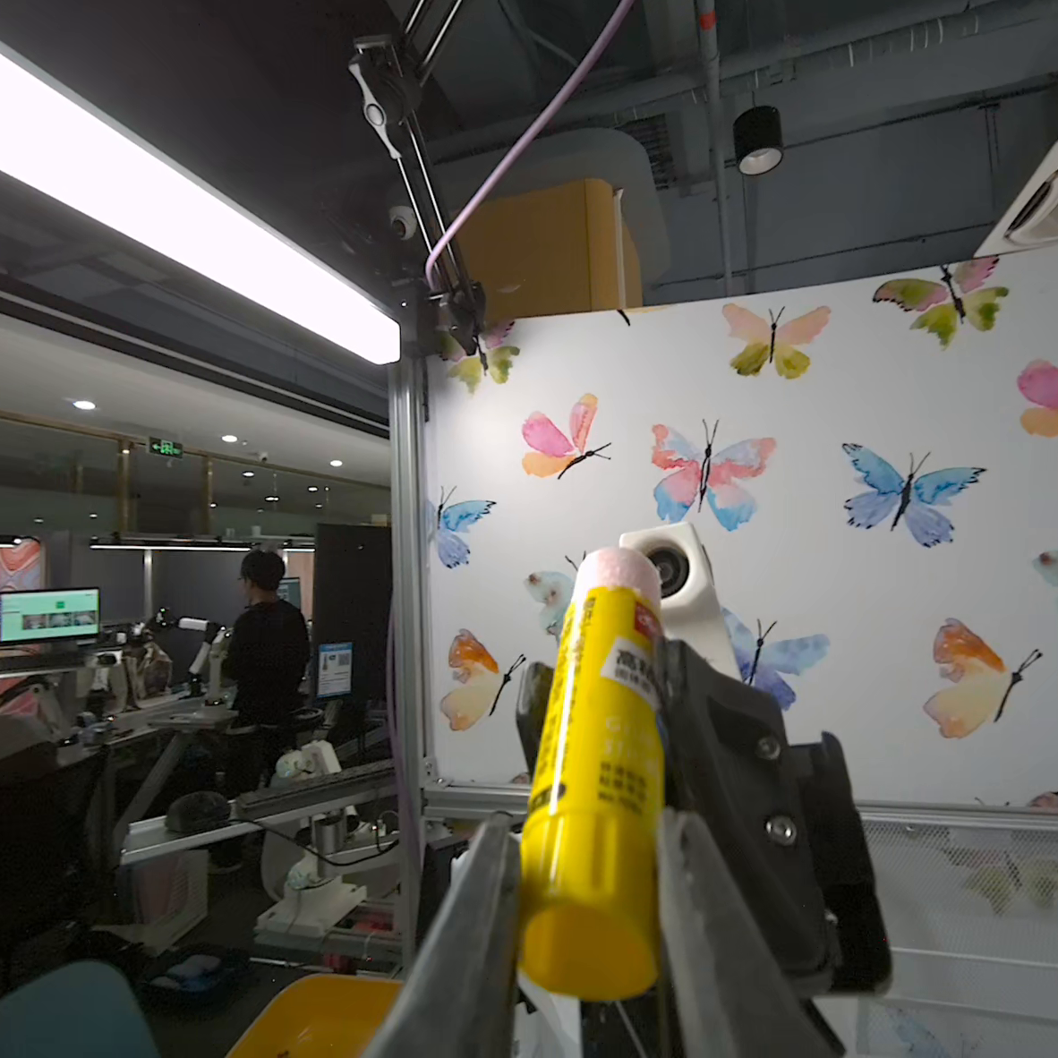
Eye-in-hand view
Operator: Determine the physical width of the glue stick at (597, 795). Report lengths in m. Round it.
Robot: approx. 0.02m
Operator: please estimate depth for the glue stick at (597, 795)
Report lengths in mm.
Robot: approx. 99mm
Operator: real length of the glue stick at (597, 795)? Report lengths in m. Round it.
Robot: approx. 0.09m
